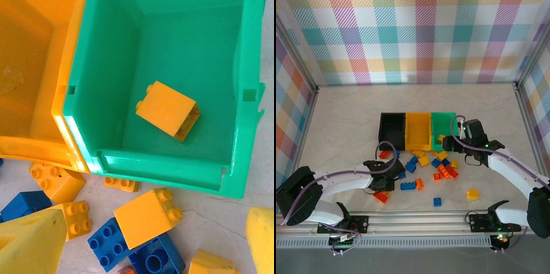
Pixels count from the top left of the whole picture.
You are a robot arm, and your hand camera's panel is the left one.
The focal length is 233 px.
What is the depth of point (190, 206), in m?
0.195
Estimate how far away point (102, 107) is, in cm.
18.5
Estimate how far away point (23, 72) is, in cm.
24.7
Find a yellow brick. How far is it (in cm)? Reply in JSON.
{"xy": [167, 110], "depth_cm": 17.9}
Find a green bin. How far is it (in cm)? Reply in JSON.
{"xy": [250, 61], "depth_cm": 12.4}
